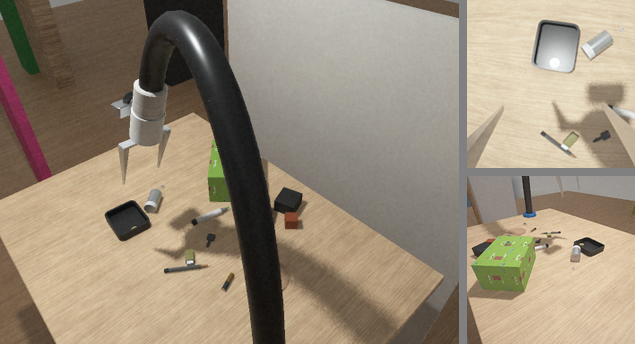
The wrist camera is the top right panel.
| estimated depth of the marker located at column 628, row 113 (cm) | 30.4 |
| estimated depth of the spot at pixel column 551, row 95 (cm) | 34.0 |
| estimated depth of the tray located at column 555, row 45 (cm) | 33.0 |
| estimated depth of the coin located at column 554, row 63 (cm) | 33.0 |
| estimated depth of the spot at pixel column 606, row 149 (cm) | 33.0 |
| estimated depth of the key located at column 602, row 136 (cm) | 32.7 |
